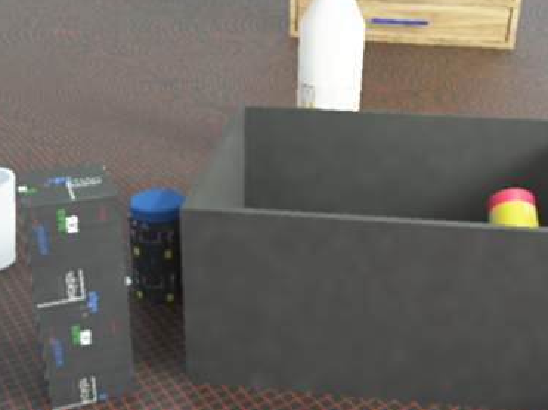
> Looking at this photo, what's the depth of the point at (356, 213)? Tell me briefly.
About 84.9 cm from the camera.
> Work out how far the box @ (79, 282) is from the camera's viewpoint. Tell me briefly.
Approximately 53.9 cm.
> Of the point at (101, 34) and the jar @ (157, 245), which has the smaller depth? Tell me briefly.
The jar @ (157, 245) is nearer.
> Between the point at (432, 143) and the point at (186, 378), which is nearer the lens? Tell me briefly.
Should be the point at (186, 378).
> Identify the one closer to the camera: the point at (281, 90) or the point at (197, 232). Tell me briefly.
The point at (197, 232), by the look of it.
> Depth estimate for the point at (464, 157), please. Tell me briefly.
Looks like 80.5 cm.
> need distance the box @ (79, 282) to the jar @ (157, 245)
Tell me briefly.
The distance is about 16.3 cm.
